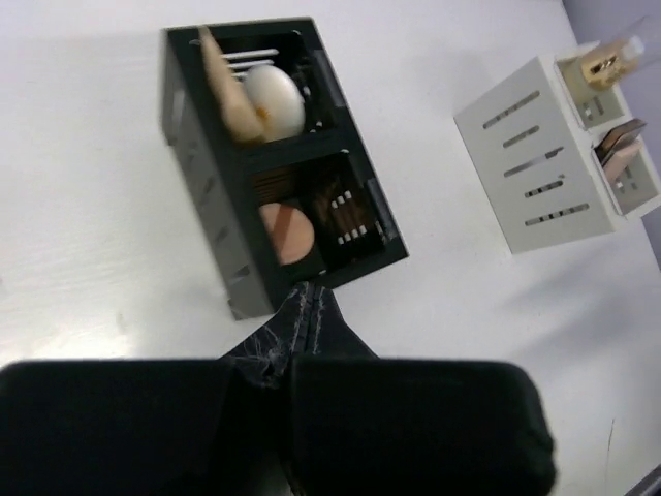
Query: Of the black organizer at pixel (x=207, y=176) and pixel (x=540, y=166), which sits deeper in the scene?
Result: Pixel (x=540, y=166) is further away.
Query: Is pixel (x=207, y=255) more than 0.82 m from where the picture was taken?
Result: no
